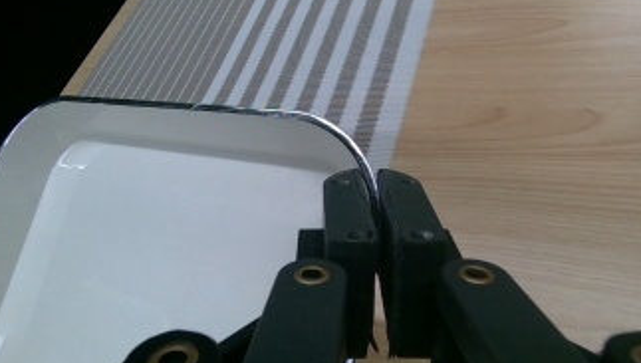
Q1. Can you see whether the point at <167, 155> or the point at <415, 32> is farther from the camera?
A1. The point at <415, 32>

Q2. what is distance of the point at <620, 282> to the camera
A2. 159 mm

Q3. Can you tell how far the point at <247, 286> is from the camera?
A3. 130 mm

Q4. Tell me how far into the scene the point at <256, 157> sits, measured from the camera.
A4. 154 mm

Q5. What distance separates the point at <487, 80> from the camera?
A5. 228 mm

